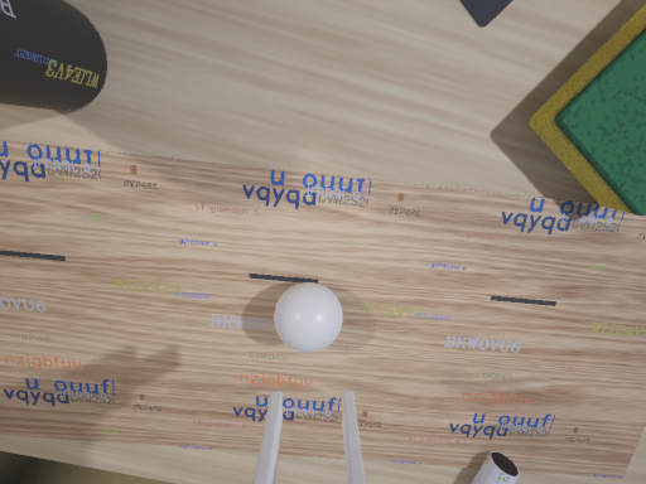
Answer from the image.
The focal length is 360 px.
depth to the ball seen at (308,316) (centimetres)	19
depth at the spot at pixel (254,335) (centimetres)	23
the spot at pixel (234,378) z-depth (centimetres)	24
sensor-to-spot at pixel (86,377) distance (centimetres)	24
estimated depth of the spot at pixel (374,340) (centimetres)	24
